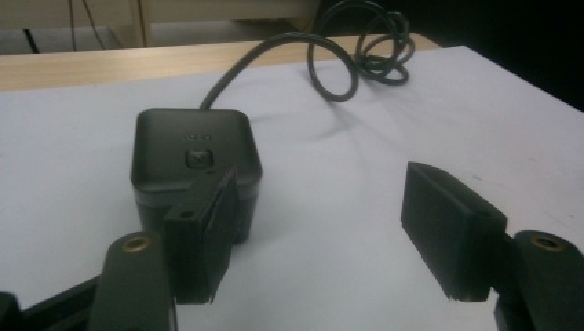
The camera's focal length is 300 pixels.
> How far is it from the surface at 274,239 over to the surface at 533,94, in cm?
49.9 centimeters or so.
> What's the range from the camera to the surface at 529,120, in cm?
Maybe 39.2 centimeters.
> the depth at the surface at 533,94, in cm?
I'd say 46.2 centimeters.
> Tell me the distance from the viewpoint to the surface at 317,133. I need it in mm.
The camera is 275 millimeters from the surface at 317,133.
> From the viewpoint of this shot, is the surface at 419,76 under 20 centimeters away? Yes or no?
No
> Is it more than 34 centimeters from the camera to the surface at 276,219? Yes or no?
No
